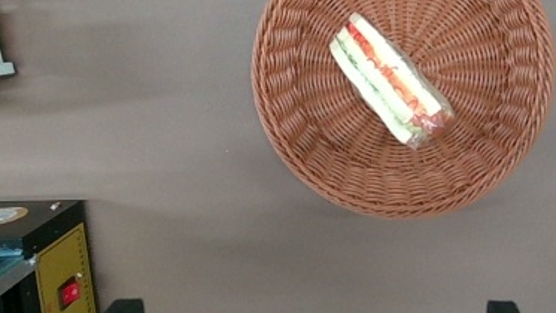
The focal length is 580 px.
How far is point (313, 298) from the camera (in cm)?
67.2
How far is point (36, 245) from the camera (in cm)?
56.1
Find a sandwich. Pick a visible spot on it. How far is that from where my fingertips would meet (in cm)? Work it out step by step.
Where the fingertips would meet: at (320, 309), depth: about 16.3 cm
Sandwich: at (394, 82), depth: about 52.0 cm
Forward = object depth - fingertip depth = 52.0 - 16.3 = 35.7 cm
Right of the fingertips: about 4.0 cm
Down from the fingertips: about -8.9 cm
Total distance = sqrt(forward^2 + right^2 + down^2) = sqrt(35.7^2 + 4.0^2 + (-8.9)^2) = 37.0 cm
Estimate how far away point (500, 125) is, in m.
0.595
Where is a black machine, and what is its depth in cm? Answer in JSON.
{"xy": [30, 280], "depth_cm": 55.0}
